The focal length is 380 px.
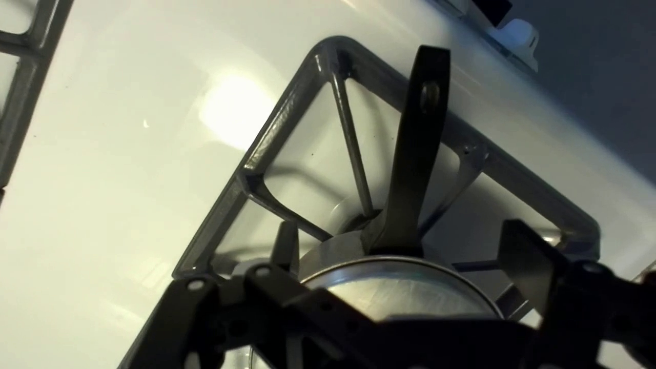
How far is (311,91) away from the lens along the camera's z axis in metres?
0.257

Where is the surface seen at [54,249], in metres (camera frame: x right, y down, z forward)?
(-0.242, 0.054, 0.329)

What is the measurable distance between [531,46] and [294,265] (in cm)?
24.6

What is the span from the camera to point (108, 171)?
301 mm

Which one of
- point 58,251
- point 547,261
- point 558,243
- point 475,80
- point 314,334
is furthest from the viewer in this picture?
point 58,251

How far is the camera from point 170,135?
0.947 feet

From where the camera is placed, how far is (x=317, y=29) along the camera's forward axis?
0.250 meters

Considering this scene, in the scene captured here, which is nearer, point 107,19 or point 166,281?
point 107,19

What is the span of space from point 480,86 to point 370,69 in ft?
0.245

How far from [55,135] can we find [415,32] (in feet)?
0.908

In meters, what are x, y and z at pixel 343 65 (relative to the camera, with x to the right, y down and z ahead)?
(0.008, -0.079, 0.245)

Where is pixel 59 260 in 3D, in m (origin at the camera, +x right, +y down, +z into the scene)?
(-0.240, 0.065, 0.334)

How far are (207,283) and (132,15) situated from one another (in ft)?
0.745

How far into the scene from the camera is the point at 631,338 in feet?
0.373

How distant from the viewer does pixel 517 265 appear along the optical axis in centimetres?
14.5

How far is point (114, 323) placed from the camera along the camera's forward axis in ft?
1.179

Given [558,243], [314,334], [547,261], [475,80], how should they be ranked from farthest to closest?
[558,243] → [475,80] → [547,261] → [314,334]

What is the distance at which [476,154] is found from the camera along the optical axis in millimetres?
254

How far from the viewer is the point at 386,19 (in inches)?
9.31

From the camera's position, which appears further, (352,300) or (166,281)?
(166,281)

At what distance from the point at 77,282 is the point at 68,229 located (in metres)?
0.054

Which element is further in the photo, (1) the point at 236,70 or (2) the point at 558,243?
(2) the point at 558,243

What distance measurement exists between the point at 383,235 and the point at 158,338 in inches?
5.51
